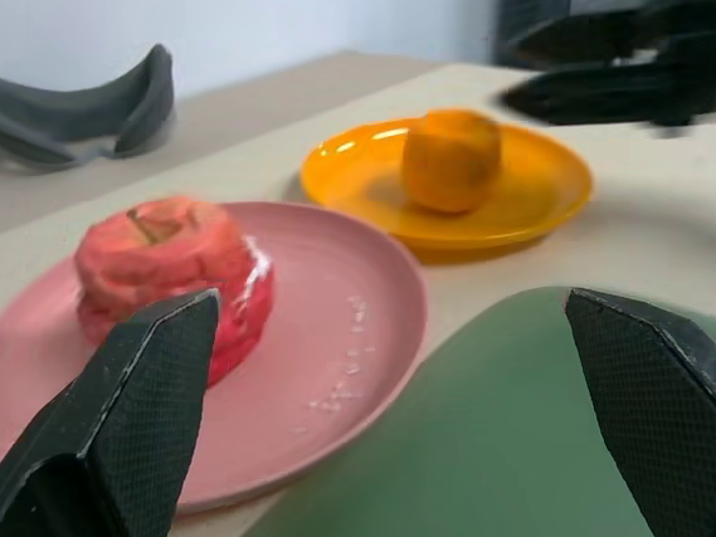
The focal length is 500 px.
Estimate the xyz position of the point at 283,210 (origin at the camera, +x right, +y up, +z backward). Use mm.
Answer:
(-45, 35, -303)

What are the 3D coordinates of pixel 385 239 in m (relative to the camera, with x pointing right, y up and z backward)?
(0.015, 0.015, -0.265)

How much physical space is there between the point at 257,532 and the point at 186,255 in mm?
100

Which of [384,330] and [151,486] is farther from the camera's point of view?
[384,330]

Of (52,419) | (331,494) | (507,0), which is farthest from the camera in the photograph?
(507,0)

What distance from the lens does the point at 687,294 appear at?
0.26m

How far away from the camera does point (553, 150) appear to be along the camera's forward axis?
14.86 inches

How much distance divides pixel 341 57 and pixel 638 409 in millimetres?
795

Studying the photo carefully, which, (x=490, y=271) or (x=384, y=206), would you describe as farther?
(x=384, y=206)

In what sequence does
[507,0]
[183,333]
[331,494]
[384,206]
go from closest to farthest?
[183,333]
[331,494]
[384,206]
[507,0]

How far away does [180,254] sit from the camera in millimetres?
185

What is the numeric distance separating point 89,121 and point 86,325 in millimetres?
374

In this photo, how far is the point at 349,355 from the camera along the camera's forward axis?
0.23 meters

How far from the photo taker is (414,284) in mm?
237

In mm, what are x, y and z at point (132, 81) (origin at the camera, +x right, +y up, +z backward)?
(-230, 192, -495)

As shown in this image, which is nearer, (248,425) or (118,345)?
(118,345)

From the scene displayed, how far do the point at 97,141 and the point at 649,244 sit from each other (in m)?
0.49

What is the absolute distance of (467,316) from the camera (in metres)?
0.25

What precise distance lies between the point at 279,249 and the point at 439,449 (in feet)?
0.52

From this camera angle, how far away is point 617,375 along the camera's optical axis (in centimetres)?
8.4

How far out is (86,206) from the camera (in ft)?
1.24

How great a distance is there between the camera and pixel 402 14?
2.828 feet

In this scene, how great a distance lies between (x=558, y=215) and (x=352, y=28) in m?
0.62
